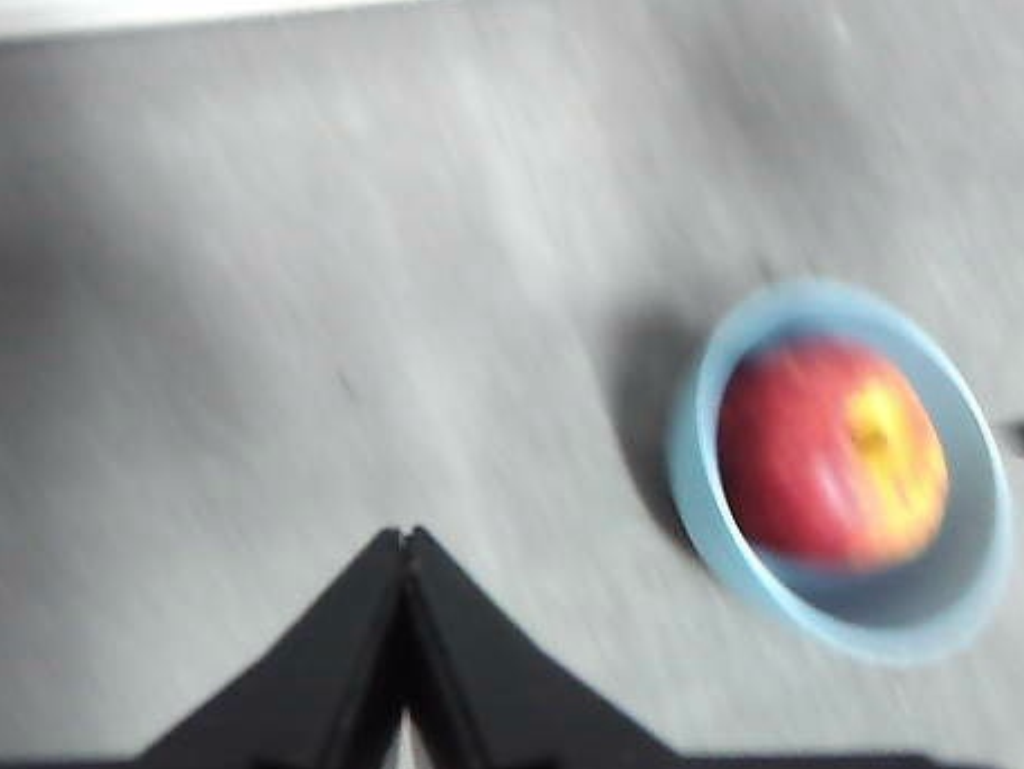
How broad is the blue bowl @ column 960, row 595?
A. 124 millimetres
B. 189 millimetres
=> A
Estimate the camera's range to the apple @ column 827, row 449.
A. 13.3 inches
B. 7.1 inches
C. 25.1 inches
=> A
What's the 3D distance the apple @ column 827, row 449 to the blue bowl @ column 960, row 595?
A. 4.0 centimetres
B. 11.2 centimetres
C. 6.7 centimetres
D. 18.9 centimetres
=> C
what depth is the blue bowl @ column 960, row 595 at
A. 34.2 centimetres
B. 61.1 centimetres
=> A
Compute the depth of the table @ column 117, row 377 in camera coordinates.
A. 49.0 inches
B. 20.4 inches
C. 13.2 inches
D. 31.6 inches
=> C
